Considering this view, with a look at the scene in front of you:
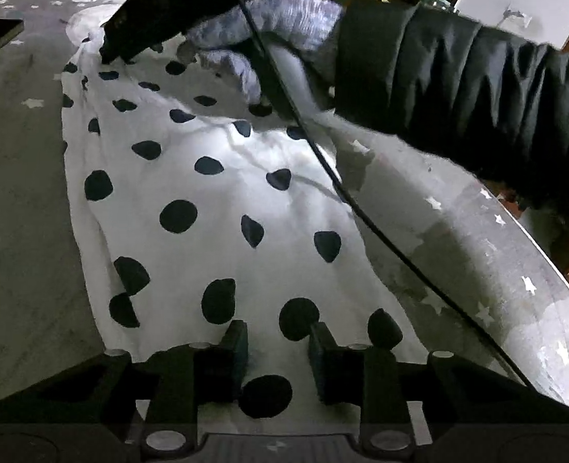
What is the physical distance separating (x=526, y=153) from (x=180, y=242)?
0.730 ft

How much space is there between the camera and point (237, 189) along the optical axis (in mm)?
239

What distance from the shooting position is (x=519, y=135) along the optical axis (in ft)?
0.690

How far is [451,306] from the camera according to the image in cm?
26.2

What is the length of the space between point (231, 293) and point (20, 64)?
1.024 ft

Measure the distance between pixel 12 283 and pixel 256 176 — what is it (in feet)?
0.551

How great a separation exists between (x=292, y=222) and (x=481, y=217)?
0.286 meters

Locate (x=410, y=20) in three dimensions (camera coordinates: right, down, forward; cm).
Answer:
(8.3, -13.8, 21.6)

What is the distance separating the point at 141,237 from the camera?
0.607 ft

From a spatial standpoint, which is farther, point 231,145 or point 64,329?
point 231,145

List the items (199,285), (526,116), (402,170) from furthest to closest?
1. (402,170)
2. (526,116)
3. (199,285)

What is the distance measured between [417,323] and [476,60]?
0.574ft

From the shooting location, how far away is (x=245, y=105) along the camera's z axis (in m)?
0.341

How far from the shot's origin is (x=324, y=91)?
0.266 meters

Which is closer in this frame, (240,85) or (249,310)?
(249,310)

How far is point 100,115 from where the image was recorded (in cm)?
24.9

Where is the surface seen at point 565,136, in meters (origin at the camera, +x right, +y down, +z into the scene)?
(0.181, -0.062, 0.194)

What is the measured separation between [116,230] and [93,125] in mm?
104

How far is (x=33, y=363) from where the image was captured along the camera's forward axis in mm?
127

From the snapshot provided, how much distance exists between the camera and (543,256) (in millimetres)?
424

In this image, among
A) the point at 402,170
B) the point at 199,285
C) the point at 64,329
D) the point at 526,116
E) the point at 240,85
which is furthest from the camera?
the point at 402,170

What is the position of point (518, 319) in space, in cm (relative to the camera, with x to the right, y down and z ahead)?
(20.9, 7.7, 29.1)

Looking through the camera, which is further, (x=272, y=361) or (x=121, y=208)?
(x=121, y=208)
